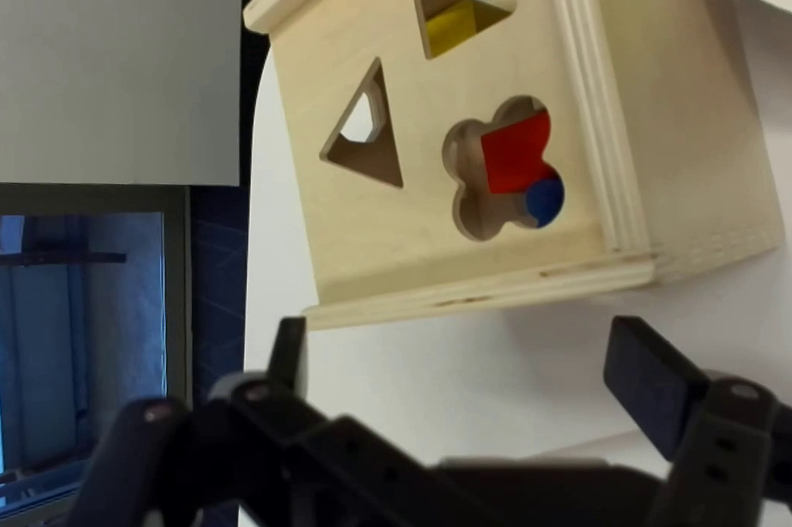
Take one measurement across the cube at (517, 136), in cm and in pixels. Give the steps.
Physical span ≈ 18.1 cm
Endpoints: (294, 164), (756, 107)
Span in the image = √((756 − 294)² + (164 − 107)²) = 466 px
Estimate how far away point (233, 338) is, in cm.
214.5
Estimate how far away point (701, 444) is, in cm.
9.3
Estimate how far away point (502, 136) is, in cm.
25.5
